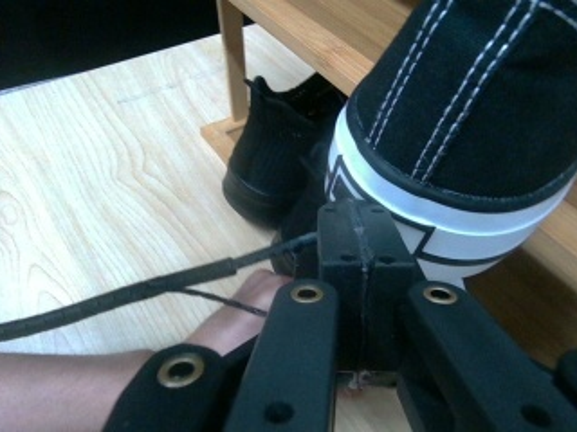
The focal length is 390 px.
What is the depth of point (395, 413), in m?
0.27
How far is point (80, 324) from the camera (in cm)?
29.6
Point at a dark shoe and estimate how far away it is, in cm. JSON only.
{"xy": [265, 179], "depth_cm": 31.1}
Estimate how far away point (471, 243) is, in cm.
14.1
